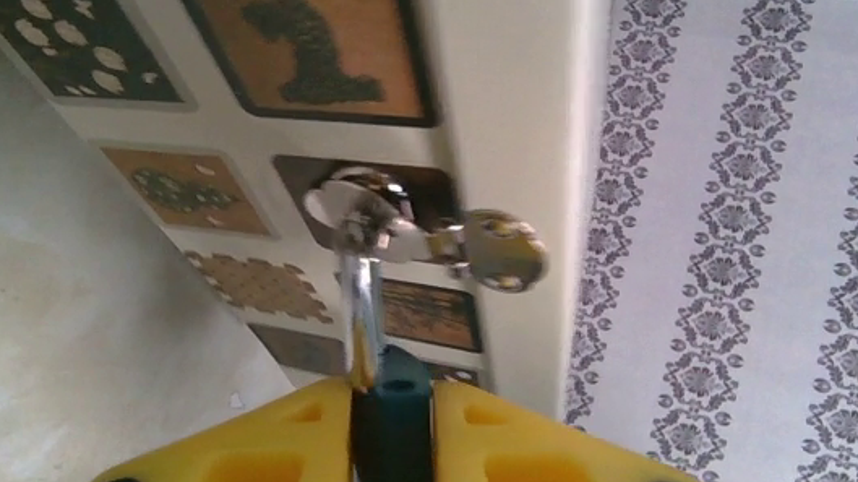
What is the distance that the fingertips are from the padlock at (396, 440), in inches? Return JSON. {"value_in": 0.6}
